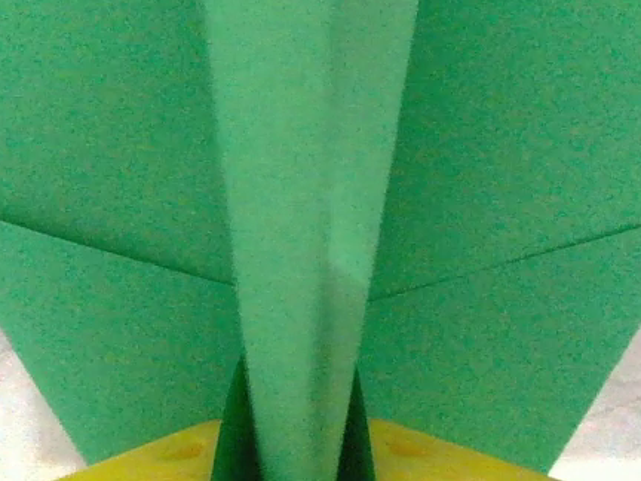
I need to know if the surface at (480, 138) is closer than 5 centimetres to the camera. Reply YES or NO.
NO
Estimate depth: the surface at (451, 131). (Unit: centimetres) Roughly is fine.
Close to 9 centimetres.
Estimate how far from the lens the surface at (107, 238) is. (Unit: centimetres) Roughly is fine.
About 9 centimetres.
